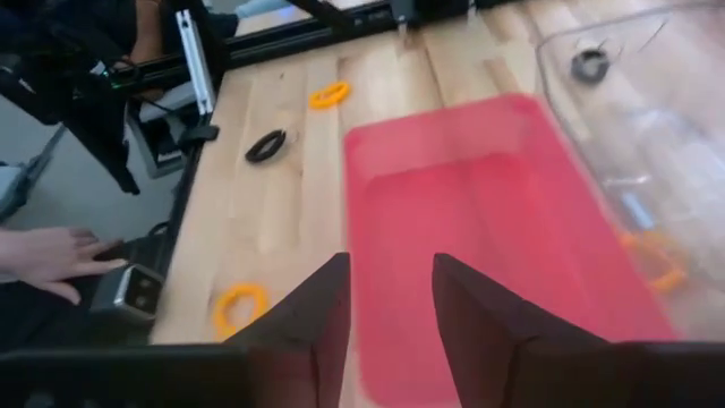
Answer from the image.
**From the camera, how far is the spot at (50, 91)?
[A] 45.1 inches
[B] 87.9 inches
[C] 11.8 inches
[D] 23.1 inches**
[D]

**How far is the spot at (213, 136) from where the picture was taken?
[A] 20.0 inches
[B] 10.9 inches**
[A]

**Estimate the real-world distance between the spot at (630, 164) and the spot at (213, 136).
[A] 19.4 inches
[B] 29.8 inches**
[A]

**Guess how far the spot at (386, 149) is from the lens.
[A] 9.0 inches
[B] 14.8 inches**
[B]

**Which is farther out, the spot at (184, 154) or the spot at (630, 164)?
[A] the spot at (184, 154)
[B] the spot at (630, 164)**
[A]

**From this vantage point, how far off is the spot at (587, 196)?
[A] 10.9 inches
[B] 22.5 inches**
[A]

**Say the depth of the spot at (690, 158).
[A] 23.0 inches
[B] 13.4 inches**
[B]

